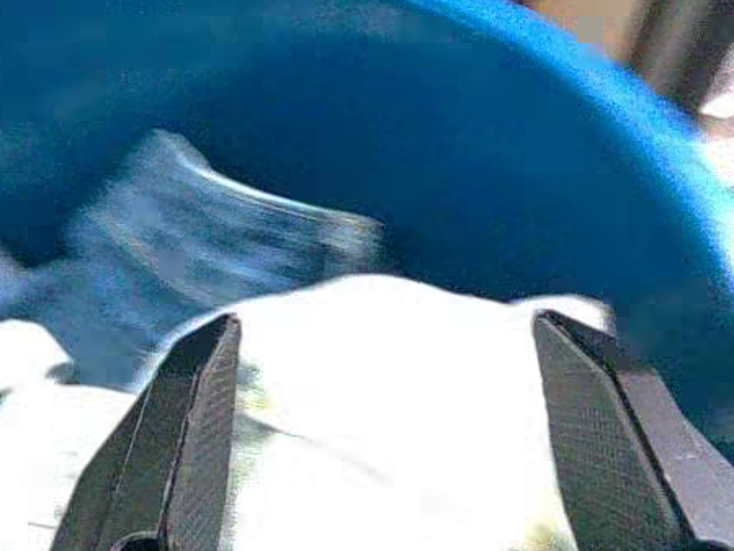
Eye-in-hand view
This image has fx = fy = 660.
| depth to the spot at pixel (x=357, y=0) | 21 cm |
| distance camera to the spot at pixel (x=504, y=506) | 10 cm |
| the spot at pixel (x=190, y=362) camera range | 9 cm |
| the spot at pixel (x=625, y=537) distance from lens | 8 cm |
